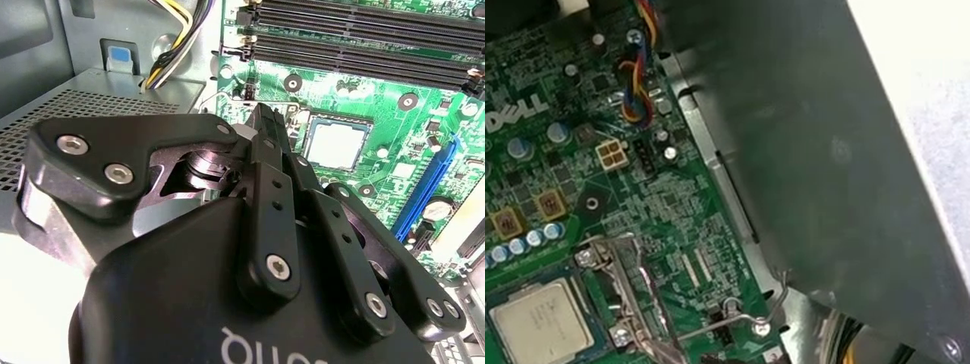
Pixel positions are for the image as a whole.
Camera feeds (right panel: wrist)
How far does the grey power supply at (898,127) sit from the surface at (587,148)?

15.4 cm

In terms of distance to the camera, which is greater: the surface at (665,303) or the grey power supply at (898,127)?

the surface at (665,303)

Determine whether the surface at (551,92) is located at a distance greater than 40 cm from the camera.

no

How far back from the lens is the surface at (696,224)?

21.7 cm

which is deeper the surface at (874,174) or the surface at (748,235)

the surface at (748,235)

At what distance from the camera does the surface at (587,148) appear?

21.1 cm

60 cm — is the surface at (669,51) closer than that to the camera?

yes

